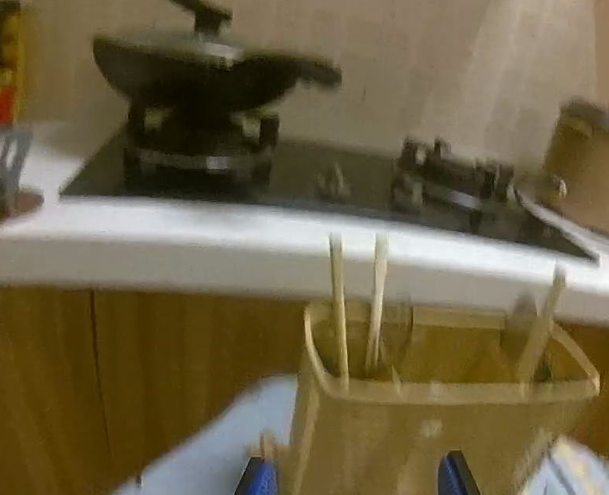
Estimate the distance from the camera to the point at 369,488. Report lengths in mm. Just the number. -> 259
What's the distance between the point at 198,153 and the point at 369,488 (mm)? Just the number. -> 491
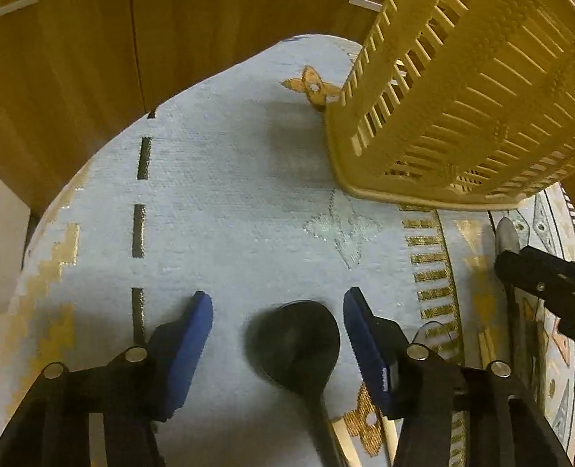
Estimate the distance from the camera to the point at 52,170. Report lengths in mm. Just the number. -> 430
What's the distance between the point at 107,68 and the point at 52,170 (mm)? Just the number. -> 296
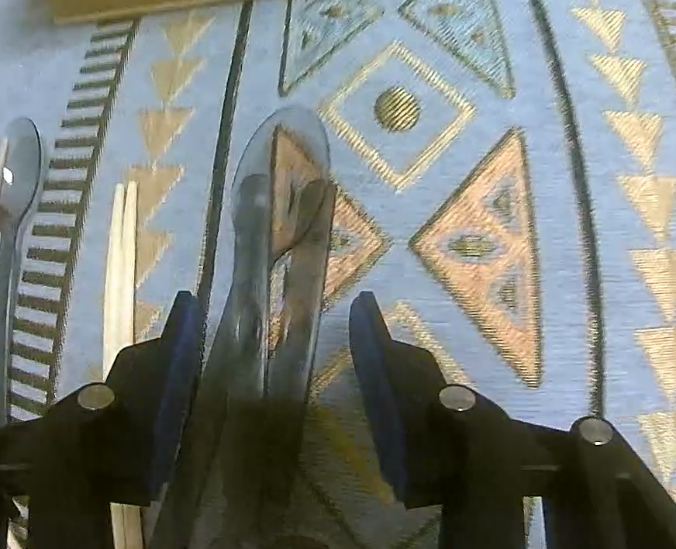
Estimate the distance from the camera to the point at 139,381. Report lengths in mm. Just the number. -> 87
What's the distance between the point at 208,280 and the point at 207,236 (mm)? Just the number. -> 16
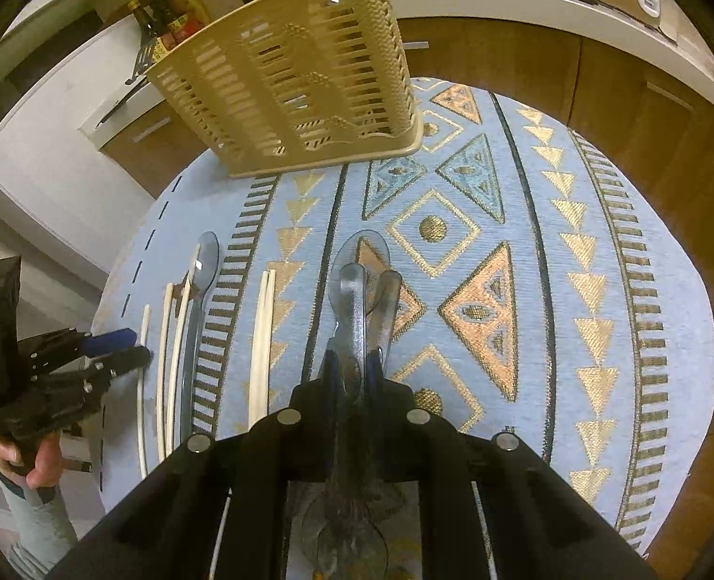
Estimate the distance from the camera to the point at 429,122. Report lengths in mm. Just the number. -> 207
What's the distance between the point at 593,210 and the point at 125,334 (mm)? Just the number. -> 383
